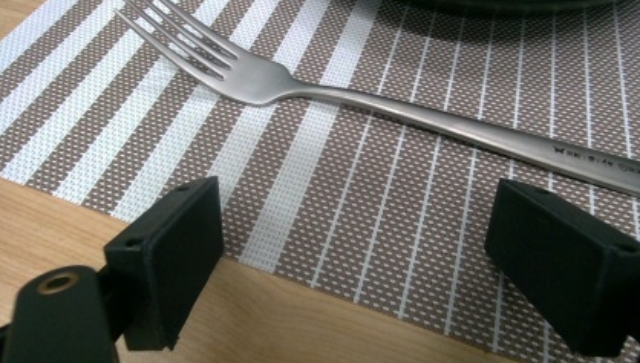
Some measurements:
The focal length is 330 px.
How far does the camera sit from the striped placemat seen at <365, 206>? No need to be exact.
107 mm
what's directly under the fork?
a striped placemat
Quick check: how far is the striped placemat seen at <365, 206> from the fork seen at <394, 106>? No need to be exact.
38 mm
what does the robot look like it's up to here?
it seems to be reaching for the fork, maybe to pick it up or set it in place.
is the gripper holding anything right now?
no, nothing between its fingers
